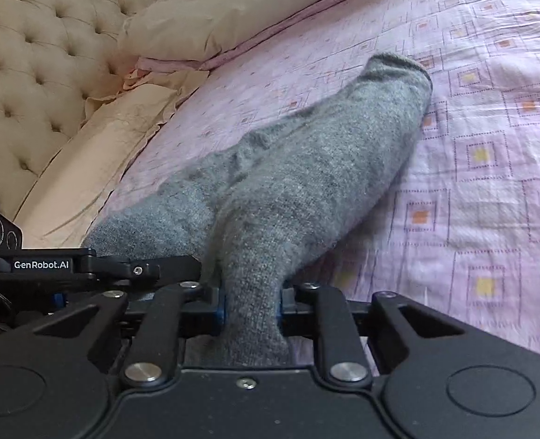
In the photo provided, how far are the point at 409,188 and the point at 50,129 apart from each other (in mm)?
1088

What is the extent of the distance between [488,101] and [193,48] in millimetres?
785

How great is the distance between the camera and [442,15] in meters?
0.31

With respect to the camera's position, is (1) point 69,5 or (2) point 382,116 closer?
(2) point 382,116

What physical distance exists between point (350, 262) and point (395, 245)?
0.03 metres

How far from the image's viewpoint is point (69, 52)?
0.96 metres

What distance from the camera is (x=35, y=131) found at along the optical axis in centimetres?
88.4

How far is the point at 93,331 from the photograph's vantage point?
0.227 feet

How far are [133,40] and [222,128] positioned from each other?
2.092ft

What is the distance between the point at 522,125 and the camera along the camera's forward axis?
0.568 ft

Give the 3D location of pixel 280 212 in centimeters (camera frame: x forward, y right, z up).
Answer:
(14.1, 0.4, 0.3)

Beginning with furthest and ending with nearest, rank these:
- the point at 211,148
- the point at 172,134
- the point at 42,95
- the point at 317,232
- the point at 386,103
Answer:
the point at 42,95 → the point at 172,134 → the point at 211,148 → the point at 386,103 → the point at 317,232

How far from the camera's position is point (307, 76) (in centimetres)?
42.3

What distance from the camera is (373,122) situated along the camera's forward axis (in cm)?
17.6

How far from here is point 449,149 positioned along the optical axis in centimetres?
20.3

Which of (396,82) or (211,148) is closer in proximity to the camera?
(396,82)

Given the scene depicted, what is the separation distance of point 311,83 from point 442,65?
0.18 metres

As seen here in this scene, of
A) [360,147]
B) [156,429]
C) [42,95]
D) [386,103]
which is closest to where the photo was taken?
[156,429]

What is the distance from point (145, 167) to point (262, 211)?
21.17 inches

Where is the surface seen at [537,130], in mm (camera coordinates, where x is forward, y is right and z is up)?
(162, 166, 49)

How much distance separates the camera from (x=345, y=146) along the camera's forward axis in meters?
0.16

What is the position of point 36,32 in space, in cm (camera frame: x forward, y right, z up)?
(86.1, -79.0, 62.0)

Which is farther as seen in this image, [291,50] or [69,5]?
[69,5]
